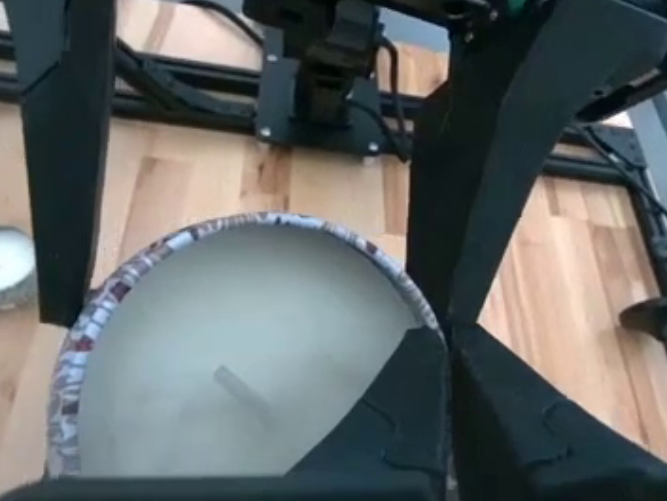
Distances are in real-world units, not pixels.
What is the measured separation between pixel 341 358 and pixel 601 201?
627mm

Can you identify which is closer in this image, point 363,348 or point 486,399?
point 486,399

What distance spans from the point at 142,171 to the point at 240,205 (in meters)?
0.094

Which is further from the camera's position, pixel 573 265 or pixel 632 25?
pixel 573 265

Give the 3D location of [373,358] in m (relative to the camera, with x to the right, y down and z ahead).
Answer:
(0.008, 0.021, 0.122)

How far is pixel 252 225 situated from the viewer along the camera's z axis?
11.7 centimetres

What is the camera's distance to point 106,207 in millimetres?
550

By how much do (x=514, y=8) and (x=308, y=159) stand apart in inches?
19.58

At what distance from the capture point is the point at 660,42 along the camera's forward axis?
0.115 m

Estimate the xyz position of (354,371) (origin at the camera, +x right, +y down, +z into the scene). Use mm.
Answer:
(4, 24, 121)

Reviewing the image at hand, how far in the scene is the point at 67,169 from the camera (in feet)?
0.350

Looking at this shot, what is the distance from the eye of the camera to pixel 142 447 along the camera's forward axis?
11.0cm

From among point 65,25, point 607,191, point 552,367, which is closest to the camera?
point 65,25

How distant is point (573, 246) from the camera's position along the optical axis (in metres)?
0.624

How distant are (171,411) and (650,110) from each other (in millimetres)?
2481

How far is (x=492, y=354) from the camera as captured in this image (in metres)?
0.087

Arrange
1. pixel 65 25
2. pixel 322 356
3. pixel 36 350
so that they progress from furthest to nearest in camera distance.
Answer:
pixel 36 350, pixel 322 356, pixel 65 25

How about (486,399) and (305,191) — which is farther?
(305,191)

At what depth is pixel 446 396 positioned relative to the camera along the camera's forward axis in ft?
0.249

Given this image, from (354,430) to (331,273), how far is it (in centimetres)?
5.8

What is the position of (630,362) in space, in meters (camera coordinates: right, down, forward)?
(0.281, 0.106, 0.557)

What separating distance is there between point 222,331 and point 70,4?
2.39 inches

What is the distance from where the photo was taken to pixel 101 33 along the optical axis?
10.1 centimetres
